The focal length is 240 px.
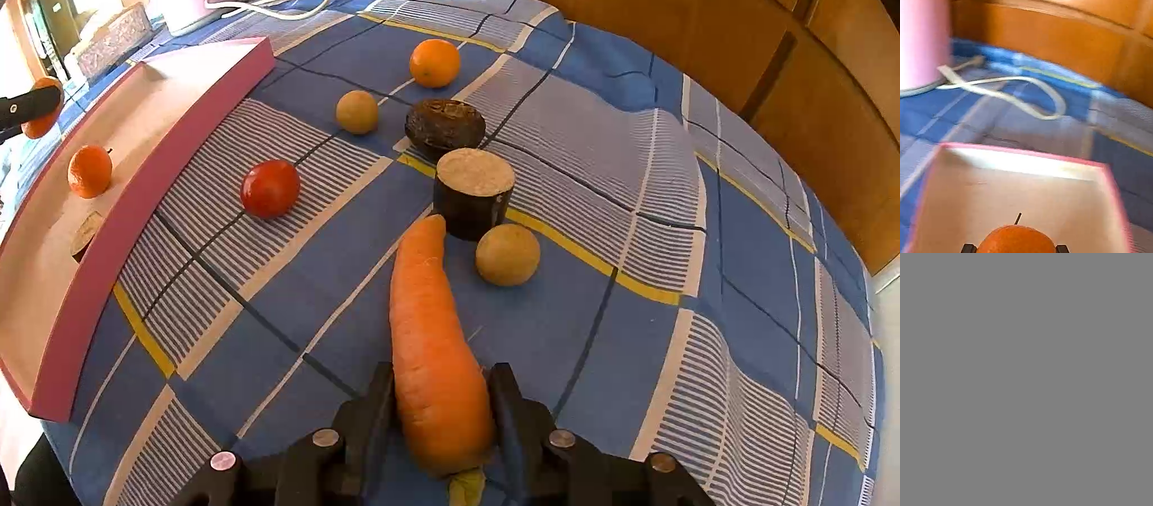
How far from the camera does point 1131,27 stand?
1.388 ft

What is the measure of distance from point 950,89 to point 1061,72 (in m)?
0.23

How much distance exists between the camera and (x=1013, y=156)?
256 mm

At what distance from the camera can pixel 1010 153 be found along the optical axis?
25.4cm

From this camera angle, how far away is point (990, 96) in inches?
15.66

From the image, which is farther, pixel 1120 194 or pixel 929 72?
pixel 929 72

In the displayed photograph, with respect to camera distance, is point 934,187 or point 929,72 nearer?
point 934,187

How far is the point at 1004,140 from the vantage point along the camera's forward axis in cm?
31.9

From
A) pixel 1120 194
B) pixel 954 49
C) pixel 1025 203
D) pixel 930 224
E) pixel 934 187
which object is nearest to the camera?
pixel 930 224

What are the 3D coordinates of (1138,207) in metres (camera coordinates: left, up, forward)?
(-0.145, -0.096, 0.270)

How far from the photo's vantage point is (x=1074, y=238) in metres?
0.21

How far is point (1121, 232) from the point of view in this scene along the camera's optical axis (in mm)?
204

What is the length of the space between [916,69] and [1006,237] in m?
0.34

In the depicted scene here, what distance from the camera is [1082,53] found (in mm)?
479

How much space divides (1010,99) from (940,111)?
106mm

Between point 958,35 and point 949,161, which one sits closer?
point 949,161

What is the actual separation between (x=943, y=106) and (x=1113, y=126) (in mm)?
282

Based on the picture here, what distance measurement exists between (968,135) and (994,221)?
0.14 m

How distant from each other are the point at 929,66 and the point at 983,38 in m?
0.18

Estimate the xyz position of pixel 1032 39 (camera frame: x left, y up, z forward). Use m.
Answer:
(-0.015, 0.188, 0.487)

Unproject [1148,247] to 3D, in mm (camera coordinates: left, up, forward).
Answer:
(-144, -129, 223)

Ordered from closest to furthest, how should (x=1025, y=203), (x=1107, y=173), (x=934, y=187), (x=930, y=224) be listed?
1. (x=930, y=224)
2. (x=934, y=187)
3. (x=1025, y=203)
4. (x=1107, y=173)

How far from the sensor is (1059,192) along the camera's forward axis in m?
0.25
